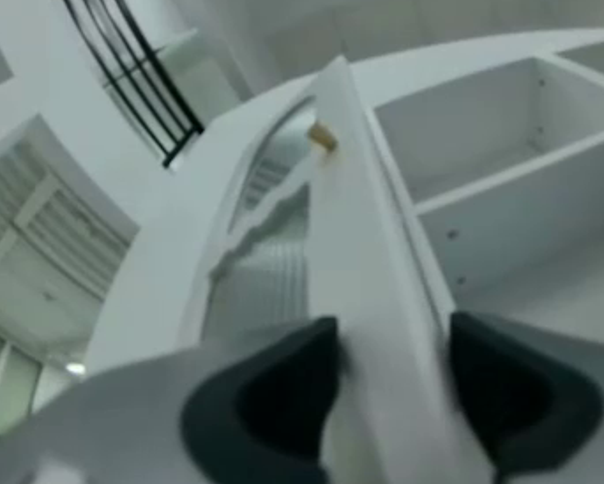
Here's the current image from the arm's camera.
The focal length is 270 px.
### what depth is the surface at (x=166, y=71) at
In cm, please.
About 204.0 centimetres

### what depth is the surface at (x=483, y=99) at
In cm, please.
About 41.0 centimetres

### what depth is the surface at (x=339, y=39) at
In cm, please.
About 323.7 centimetres

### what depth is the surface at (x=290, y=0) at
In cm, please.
About 291.8 centimetres

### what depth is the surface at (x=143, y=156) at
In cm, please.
About 159.5 centimetres

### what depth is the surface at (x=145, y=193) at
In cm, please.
About 156.9 centimetres

